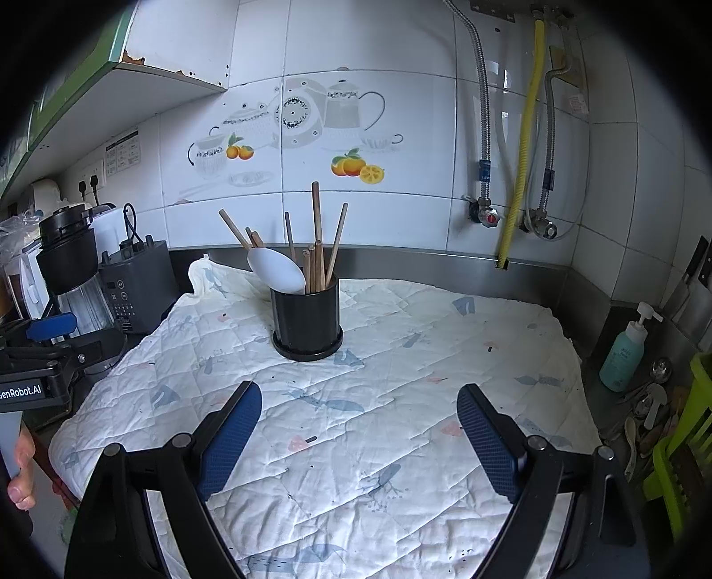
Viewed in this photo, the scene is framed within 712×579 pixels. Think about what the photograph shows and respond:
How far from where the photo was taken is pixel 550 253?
1.645 ft

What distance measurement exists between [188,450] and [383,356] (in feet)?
1.209

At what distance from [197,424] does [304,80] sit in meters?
0.602

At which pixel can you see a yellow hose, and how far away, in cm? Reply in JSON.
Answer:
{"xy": [523, 147], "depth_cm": 36.4}

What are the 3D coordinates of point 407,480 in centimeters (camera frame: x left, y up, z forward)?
(-5.1, -17.6, 23.5)

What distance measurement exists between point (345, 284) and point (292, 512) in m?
0.427

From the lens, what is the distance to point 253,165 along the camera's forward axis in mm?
475

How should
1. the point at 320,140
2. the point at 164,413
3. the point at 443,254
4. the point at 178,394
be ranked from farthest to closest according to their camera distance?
the point at 443,254
the point at 320,140
the point at 178,394
the point at 164,413

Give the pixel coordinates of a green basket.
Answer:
[685, 446]

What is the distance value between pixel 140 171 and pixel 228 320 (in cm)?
49.0

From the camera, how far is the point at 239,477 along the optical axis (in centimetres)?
22.7

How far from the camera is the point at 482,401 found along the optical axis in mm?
92

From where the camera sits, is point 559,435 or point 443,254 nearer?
point 559,435

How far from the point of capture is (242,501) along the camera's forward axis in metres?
0.203

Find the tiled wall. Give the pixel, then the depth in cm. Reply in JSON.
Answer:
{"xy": [401, 112], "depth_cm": 40.7}

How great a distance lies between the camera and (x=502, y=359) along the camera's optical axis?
1.320 ft

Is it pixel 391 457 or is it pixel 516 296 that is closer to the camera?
pixel 391 457

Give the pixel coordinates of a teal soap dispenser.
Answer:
(628,350)

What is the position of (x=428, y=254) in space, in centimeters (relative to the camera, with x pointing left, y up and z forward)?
(-13.7, 10.4, 51.4)

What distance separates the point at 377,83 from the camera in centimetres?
38.1

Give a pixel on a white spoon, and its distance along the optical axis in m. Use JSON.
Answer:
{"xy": [277, 270], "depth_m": 0.293}

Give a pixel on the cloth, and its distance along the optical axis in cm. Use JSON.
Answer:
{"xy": [378, 401], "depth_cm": 33.7}

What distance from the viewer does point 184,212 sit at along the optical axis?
1.733ft
